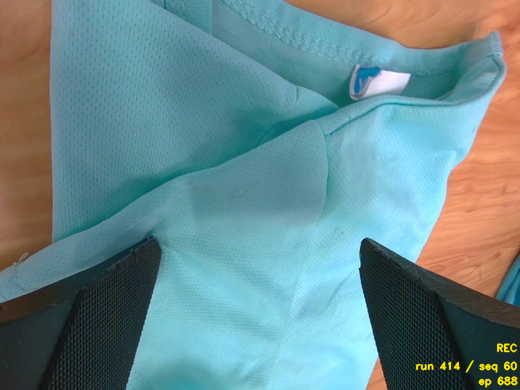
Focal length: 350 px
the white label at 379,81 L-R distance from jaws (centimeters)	5.3 to the right
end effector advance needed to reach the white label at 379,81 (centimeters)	5.9
